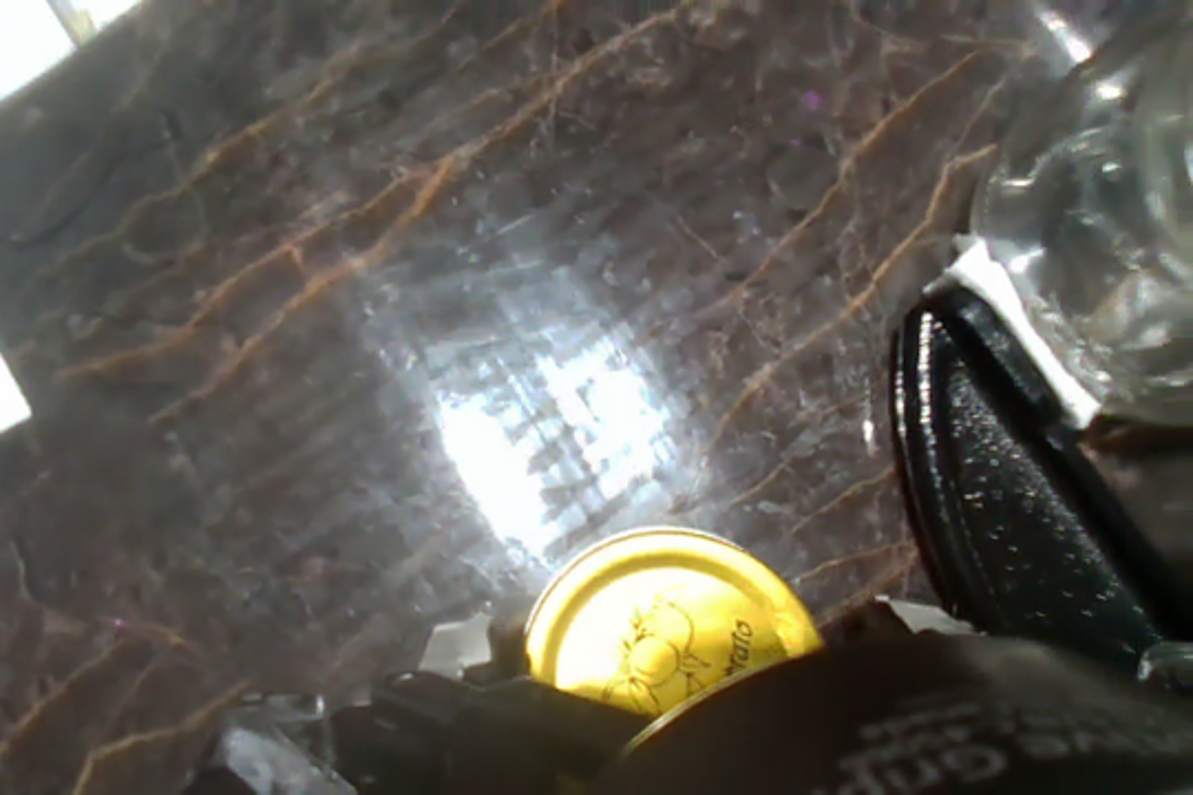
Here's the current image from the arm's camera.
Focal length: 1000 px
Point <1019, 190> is 1.3 inches above the countertop.
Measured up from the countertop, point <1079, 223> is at 1.9 inches.
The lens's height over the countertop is 9.8 inches.
